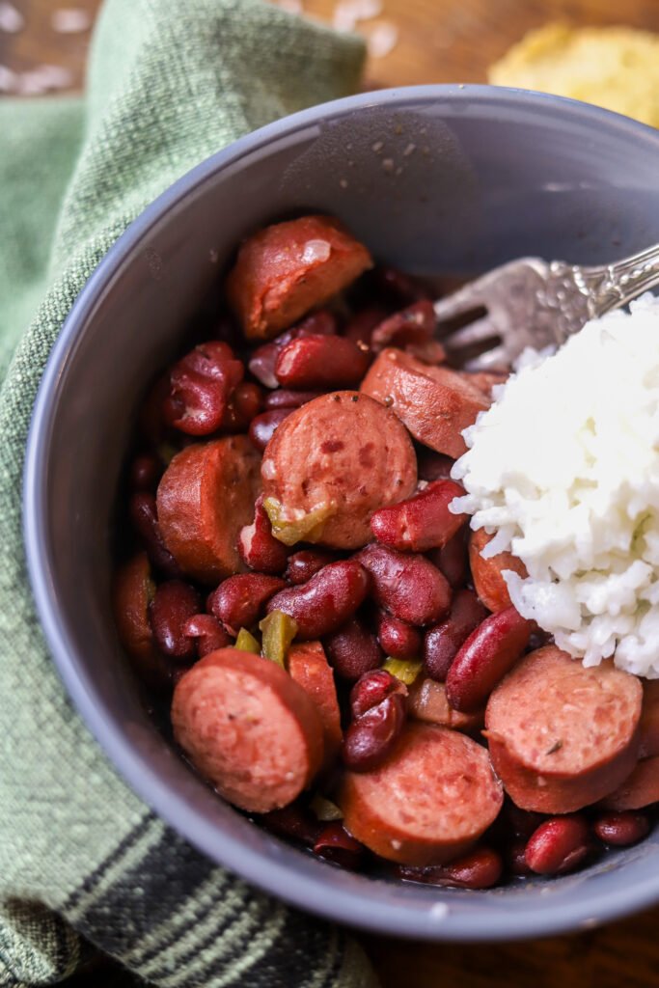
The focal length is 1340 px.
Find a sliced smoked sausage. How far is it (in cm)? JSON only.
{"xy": [424, 797], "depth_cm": 23.4}
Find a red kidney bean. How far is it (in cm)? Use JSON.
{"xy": [486, 658], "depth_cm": 23.7}
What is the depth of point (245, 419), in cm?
26.2
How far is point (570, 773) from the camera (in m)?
0.230
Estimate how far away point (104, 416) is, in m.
0.250
